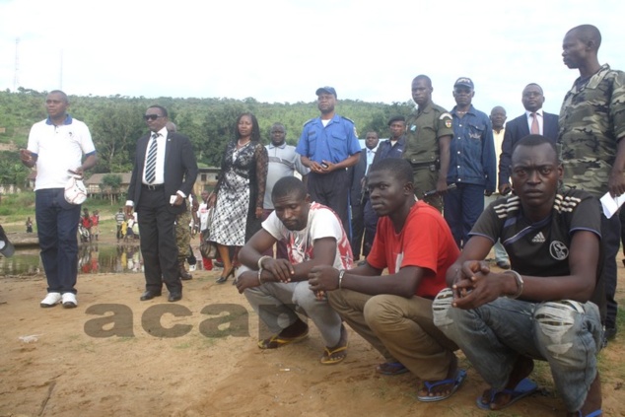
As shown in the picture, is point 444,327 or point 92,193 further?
point 92,193

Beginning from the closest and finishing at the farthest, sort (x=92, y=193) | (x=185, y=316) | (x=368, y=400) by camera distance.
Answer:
(x=368, y=400), (x=185, y=316), (x=92, y=193)

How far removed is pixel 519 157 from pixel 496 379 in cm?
111

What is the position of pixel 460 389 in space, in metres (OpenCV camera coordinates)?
(0.83, 1.01, 3.01)

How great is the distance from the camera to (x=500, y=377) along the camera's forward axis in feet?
8.74

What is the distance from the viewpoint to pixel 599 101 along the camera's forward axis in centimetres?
371

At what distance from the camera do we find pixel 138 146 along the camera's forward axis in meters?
5.88

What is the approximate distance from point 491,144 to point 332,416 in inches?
160

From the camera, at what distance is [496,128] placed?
812cm

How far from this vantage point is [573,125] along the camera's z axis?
3859mm

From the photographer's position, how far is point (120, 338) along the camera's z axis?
14.2 feet

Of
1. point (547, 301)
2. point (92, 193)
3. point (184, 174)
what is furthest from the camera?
point (92, 193)

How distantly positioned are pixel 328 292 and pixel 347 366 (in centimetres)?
58

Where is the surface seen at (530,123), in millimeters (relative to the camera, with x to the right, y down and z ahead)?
(2324, -902, 5730)

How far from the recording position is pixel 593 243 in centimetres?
245

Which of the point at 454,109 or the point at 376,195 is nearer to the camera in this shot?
the point at 376,195

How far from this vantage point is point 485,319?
2607mm

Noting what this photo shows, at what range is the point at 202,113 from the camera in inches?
2628

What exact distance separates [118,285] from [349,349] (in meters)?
3.97

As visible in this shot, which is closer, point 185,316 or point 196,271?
point 185,316

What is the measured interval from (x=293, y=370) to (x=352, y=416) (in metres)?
0.80

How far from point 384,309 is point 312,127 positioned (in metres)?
3.63

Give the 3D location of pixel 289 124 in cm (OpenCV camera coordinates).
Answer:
(-264, -953, 6125)
